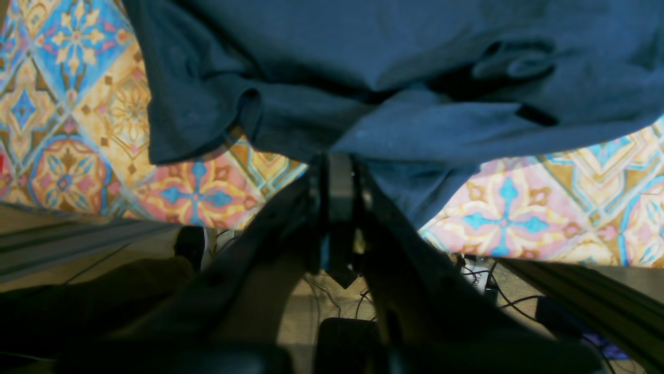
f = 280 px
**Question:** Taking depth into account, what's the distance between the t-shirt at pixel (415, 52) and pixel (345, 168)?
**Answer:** 13.0 cm.

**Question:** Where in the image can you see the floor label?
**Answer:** Not in frame.

